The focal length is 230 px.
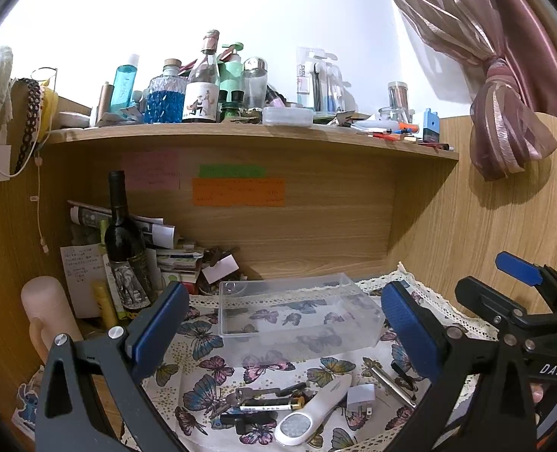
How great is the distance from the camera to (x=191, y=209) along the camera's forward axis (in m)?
0.489

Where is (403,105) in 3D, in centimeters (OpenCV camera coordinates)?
(31.0, -29.8, 46.0)

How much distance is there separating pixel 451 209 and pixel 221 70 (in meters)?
0.556

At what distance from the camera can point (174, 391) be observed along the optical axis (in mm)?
232

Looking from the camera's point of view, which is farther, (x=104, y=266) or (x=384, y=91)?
(x=384, y=91)

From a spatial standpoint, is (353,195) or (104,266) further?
(353,195)

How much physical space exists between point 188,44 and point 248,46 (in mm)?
149

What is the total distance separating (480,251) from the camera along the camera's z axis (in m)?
0.323

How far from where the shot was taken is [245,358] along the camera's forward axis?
30.0 centimetres

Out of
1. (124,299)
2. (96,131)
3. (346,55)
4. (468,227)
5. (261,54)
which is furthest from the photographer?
(346,55)

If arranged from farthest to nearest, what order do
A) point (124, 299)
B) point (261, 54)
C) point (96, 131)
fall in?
point (261, 54), point (124, 299), point (96, 131)

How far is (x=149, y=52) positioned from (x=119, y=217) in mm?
417

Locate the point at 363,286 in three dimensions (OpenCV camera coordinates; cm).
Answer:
(21.4, 15.4, 54.4)

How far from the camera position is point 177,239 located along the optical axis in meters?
0.460

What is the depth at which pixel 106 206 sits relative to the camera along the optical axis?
1.414ft

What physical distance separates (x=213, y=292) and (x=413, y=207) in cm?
51.6

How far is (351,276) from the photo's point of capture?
2.056 feet

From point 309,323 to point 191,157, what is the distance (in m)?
0.420

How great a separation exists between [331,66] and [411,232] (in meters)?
0.458

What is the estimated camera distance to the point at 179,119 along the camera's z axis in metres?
0.284

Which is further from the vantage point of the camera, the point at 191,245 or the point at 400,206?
the point at 400,206

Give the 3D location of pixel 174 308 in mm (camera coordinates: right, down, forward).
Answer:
(-45, 36, 90)

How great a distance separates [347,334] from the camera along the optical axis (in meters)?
0.322
